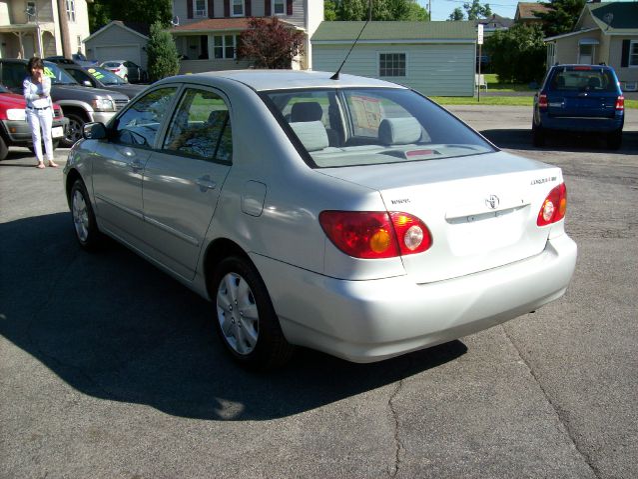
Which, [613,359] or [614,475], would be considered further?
[613,359]

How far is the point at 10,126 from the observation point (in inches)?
493

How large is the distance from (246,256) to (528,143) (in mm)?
13103

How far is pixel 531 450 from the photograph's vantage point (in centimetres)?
331

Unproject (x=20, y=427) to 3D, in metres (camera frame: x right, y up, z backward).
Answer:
(-1.50, -0.95, -3.55)

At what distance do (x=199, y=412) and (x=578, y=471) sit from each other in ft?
6.16

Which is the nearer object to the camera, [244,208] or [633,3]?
[244,208]

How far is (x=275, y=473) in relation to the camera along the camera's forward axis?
124 inches

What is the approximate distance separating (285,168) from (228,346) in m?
1.20

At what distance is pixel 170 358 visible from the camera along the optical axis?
437cm

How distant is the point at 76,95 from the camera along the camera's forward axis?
48.1 ft

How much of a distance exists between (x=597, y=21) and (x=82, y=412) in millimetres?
44408

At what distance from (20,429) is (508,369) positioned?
107 inches

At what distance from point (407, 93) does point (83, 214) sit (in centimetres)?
335

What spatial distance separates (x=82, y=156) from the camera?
6.38 meters

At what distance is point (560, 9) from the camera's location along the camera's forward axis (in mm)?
54299

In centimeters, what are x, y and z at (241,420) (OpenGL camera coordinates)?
(-40, -93, -362)

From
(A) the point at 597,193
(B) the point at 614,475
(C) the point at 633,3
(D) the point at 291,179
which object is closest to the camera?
(B) the point at 614,475

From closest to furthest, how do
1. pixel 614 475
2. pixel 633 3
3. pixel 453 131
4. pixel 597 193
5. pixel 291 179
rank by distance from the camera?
pixel 614 475 < pixel 291 179 < pixel 453 131 < pixel 597 193 < pixel 633 3

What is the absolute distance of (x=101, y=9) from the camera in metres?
70.3

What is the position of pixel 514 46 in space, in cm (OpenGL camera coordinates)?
(1296, 1276, -4662)

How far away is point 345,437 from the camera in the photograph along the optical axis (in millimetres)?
3439
